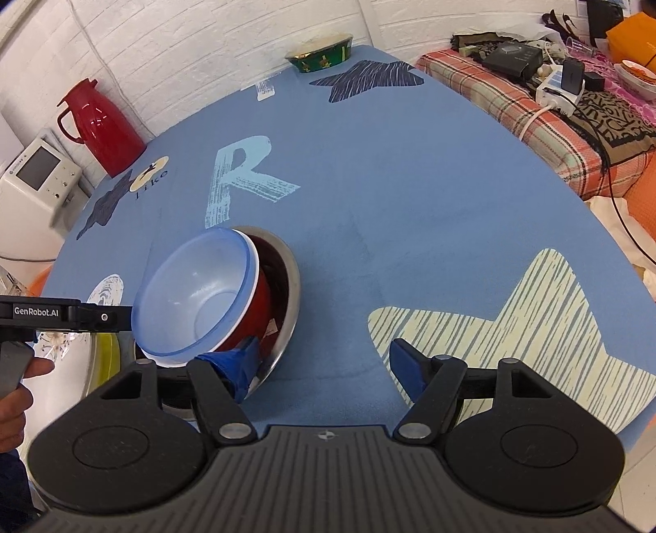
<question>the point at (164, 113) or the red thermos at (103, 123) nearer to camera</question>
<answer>The red thermos at (103, 123).</answer>
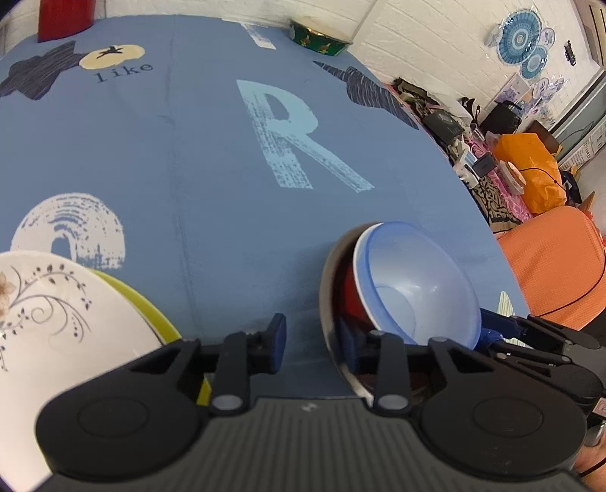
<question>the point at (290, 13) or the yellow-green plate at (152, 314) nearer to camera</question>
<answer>The yellow-green plate at (152, 314).</answer>
